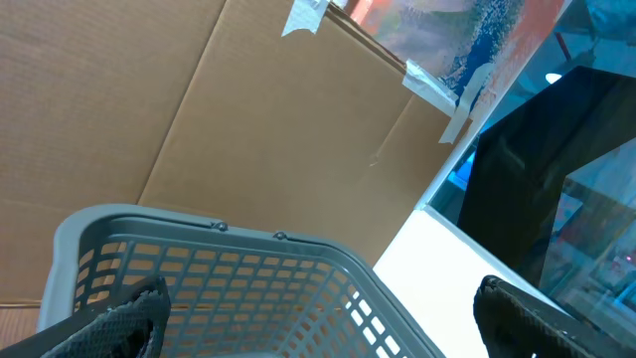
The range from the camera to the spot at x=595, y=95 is 64 cm.
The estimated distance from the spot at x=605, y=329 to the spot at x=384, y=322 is 40 cm.
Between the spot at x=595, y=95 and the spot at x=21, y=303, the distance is 104 cm.
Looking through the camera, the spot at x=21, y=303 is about 44 cm away.
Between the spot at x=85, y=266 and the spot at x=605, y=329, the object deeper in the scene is the spot at x=605, y=329.
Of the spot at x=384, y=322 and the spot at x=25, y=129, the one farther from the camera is the spot at x=384, y=322.
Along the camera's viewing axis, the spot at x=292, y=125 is 52 cm out.
